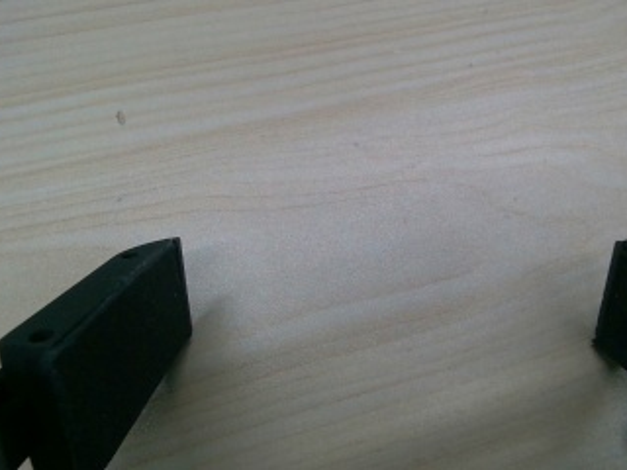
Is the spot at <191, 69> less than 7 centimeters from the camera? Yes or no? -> no
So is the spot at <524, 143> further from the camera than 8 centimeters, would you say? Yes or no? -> yes
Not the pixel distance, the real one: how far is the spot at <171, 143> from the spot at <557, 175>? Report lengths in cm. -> That's roughly 11 centimeters.
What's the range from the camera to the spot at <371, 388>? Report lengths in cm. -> 9 centimeters, roughly.
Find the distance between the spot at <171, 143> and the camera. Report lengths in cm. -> Roughly 13 centimeters from the viewpoint.
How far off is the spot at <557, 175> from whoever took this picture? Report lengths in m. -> It's 0.11 meters away.
